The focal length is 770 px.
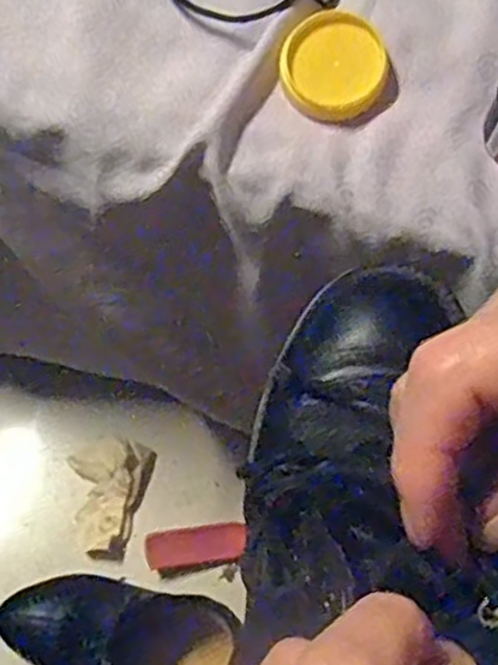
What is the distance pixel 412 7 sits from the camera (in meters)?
0.428

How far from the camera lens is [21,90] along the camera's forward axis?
426mm

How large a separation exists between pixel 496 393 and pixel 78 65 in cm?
33.2

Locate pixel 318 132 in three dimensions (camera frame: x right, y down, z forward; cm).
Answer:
(3.7, -10.6, 41.2)

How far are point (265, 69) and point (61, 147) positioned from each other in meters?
0.122

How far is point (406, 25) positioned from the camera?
423mm

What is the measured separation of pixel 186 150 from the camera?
41.0 cm

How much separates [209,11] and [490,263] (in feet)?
0.670

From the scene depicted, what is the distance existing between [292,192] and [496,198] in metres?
0.104

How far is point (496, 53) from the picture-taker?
415 millimetres

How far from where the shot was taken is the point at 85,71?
1.384ft

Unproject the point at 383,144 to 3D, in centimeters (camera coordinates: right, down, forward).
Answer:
(7.1, -9.9, 40.8)

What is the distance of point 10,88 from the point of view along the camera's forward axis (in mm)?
427

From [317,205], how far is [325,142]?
34 mm

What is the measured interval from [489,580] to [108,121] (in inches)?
12.52

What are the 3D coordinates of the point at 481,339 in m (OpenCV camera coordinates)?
(0.052, 0.001, 0.173)

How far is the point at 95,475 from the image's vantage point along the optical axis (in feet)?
2.630

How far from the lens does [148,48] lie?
422 mm
